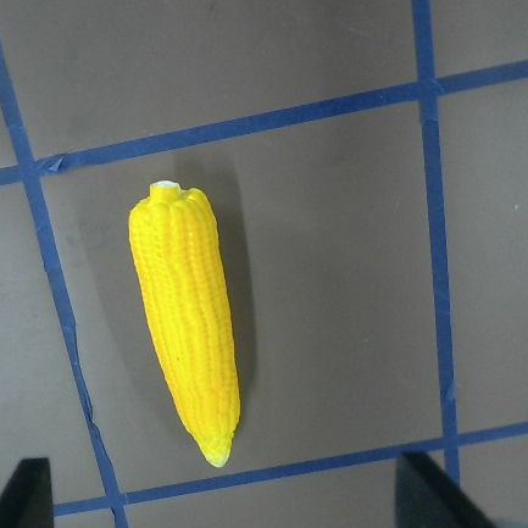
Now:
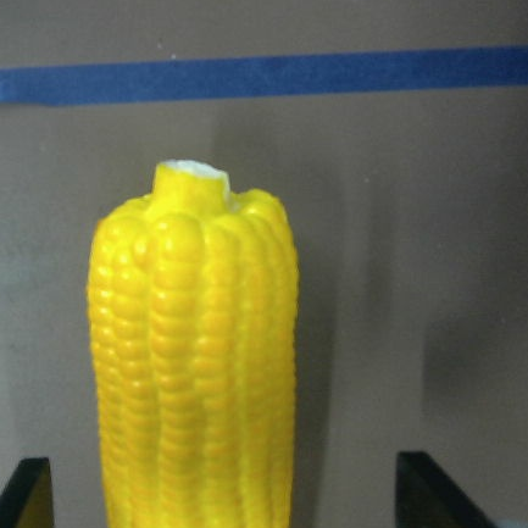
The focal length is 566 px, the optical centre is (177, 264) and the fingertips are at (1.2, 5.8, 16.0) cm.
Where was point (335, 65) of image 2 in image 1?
[223, 126]
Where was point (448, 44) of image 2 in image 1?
[271, 109]
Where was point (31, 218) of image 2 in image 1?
[99, 214]
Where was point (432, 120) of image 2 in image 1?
[271, 143]
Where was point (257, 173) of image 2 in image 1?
[196, 180]
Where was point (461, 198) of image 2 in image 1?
[292, 175]
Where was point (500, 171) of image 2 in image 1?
[308, 160]
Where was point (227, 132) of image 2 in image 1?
[180, 163]
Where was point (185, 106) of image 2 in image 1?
[160, 155]
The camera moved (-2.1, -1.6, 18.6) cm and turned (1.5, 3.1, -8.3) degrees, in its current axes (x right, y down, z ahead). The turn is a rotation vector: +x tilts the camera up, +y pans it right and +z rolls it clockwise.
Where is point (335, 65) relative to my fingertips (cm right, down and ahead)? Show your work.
Same point in image 1: (223, 126)
Lens distortion: small
Corrected for the turn = (223, 126) rotated by (-1.5, -3.1, 8.3) degrees = (210, 148)
Parallax in x = 210 − 335 = -125 px
Pixels from centre = 210 − 177 = 33 px
Depth = (focal length × move right − pixels from centre × move ahead) ÷ parallax = (566 × (-2.1) − 33 × 18.6) ÷ (-125) = (-1188.6 − 613.8) ÷ (-125) = -1802.4 ÷ (-125) = 14.4 cm
Right of the camera = (x − centre x) × depth ÷ focal length = (335 − 177) × 14.4 ÷ 566 = 4.0 cm
Down from the camera = (y − centre y) × depth ÷ focal length = (65 − 264) × 14.4 ÷ 566 = -5.1 cm
From the fingertips = (right, down, depth) − fingertips = (4.0, -5.1, 14.4) − (1.2, 5.8, 16.0) = (2.8, -10.9, -1.6) cm
Would the fingertips close on that exact spot? no
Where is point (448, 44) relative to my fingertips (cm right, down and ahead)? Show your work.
Same point in image 1: (271, 109)
Lens distortion: small
Corrected for the turn = (271, 109) rotated by (-1.5, -3.1, 8.3) degrees = (259, 139)
Parallax in x = 259 − 448 = -189 px
Pixels from centre = 259 − 177 = 82 px
Depth = (focal length × move right − pixels from centre × move ahead) ÷ parallax = (566 × (-2.1) − 82 × 18.6) ÷ (-189) = (-1188.6 − 1525.2) ÷ (-189) = -2713.8 ÷ (-189) = 14.4 cm
Right of the camera = (x − centre x) × depth ÷ focal length = (448 − 177) × 14.4 ÷ 566 = 6.9 cm
Down from the camera = (y − centre y) × depth ÷ focal length = (44 − 264) × 14.4 ÷ 566 = -5.6 cm
From the fingertips = (right, down, depth) − fingertips = (6.9, -5.6, 14.4) − (1.2, 5.8, 16.0) = (5.7, -11.4, -1.6) cm
Would the fingertips close on that exact spot? no
